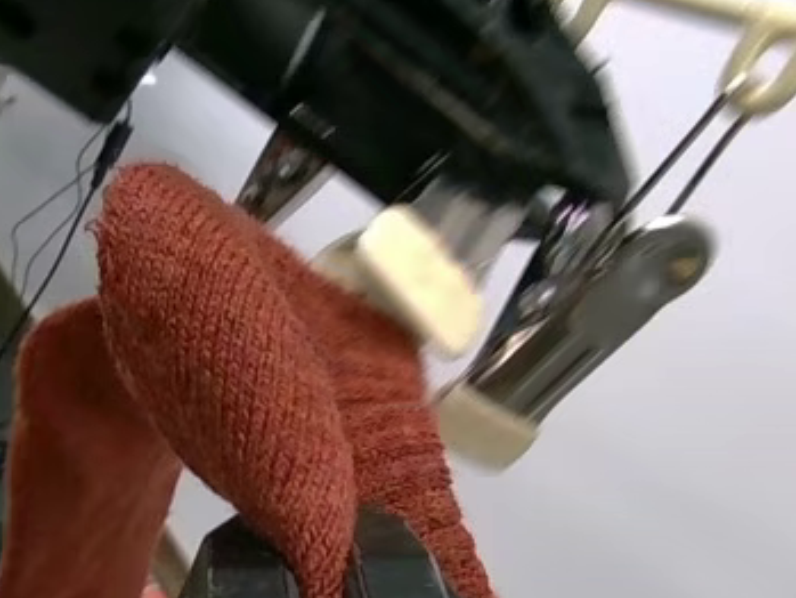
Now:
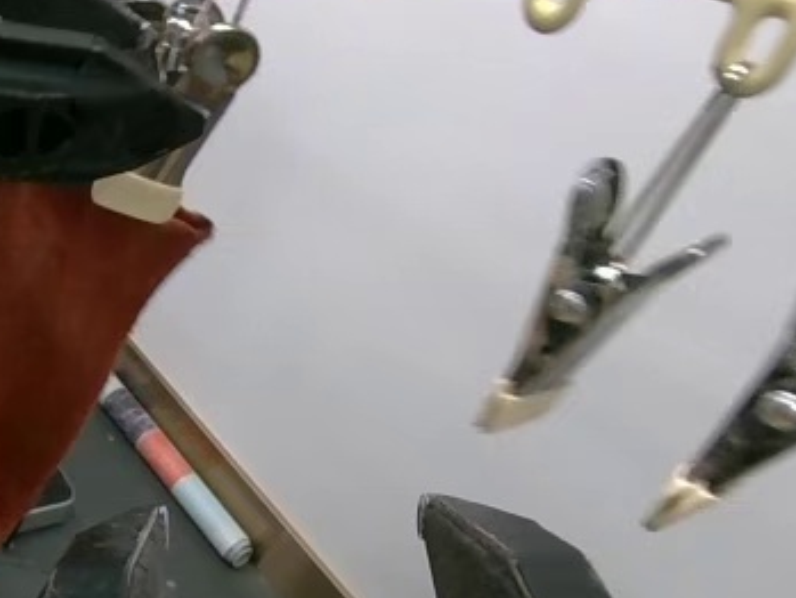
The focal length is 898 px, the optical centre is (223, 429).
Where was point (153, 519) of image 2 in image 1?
on the gripper
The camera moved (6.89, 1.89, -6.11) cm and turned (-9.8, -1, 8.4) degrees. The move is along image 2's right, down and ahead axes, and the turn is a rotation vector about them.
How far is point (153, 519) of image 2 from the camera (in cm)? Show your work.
Same point in image 1: it moves with the camera, so can't triangulate
Estimated depth ≈ 9.5 cm
